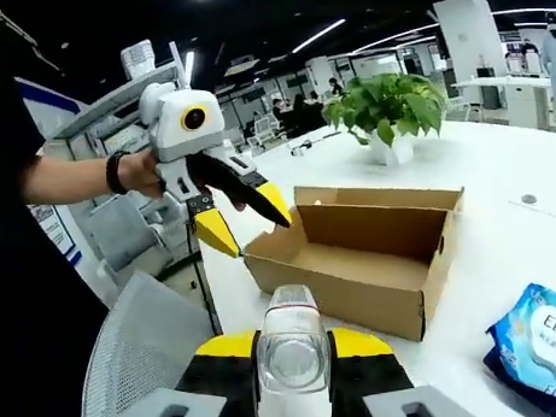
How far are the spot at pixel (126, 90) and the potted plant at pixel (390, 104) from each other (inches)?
89.7 in

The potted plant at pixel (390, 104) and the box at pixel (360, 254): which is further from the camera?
The potted plant

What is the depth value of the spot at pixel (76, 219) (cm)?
192.5 cm

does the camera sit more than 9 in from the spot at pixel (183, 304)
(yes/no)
Yes

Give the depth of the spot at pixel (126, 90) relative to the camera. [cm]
186.8 cm

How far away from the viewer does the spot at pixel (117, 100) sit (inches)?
77.1 in

